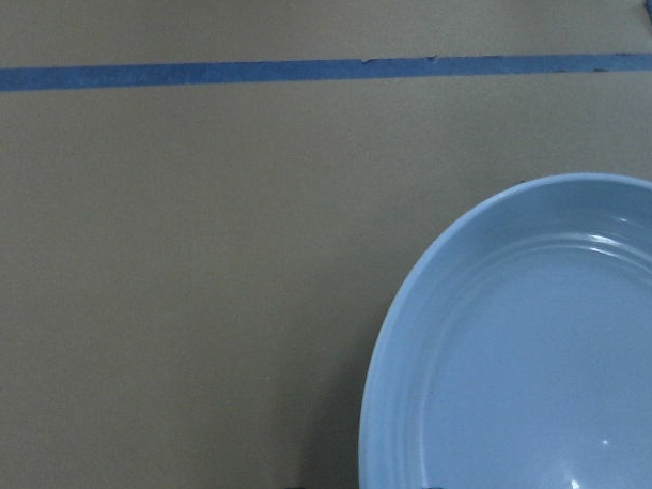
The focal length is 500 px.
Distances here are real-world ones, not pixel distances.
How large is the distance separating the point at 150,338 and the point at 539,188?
0.479 feet

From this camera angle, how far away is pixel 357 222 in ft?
0.64

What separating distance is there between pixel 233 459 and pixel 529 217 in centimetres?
13.4

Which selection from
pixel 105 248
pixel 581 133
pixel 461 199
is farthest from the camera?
pixel 581 133

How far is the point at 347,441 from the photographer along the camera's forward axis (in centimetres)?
17.2

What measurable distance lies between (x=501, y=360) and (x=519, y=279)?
1.23 inches

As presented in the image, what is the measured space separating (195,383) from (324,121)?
112mm

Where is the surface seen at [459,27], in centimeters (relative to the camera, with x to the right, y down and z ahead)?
(6.1, -10.0, 23.0)

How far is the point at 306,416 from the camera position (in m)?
0.17

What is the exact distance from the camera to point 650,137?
23.5 cm

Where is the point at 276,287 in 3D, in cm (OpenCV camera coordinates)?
(-1.8, 1.6, 18.1)

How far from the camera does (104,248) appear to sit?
174mm

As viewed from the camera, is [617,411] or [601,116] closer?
[617,411]

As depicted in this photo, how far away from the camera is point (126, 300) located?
0.559ft

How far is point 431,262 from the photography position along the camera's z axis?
167mm

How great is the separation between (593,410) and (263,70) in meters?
0.18

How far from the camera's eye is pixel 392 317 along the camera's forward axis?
0.16 m

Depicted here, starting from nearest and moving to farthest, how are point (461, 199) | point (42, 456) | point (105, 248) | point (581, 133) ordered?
point (42, 456)
point (105, 248)
point (461, 199)
point (581, 133)

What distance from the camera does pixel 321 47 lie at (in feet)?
0.70

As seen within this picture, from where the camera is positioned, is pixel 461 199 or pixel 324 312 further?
pixel 461 199

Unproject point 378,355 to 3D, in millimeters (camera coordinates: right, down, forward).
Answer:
(17, 36, 160)

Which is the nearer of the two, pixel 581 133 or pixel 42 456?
pixel 42 456

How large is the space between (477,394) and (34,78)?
199 mm
